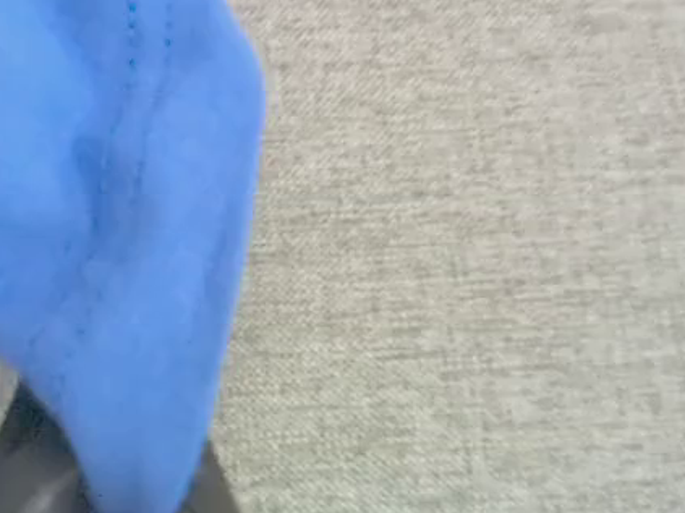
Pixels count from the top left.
**Question:** What's the distance between pixel (161, 97) and pixel (425, 96), in inches?
**Answer:** 1.8 inches

**Question:** How far does pixel (425, 96) lie from the point of view of this shot, in inches?
**Answer:** 5.1 inches

**Question:** If I'm looking through this camera, how far away is pixel (648, 211), in inches?
**Answer:** 5.4 inches

**Question:** depth of pixel (161, 97)
I need it in inches.
**Answer:** 4.0 inches

**Question:** is the camera less than 2 inches away from pixel (308, 157)
(Y/N)
**Answer:** N

**Question:** Next, the distance between pixel (365, 489) and pixel (266, 432). I need it in inches.
**Answer:** 0.6 inches

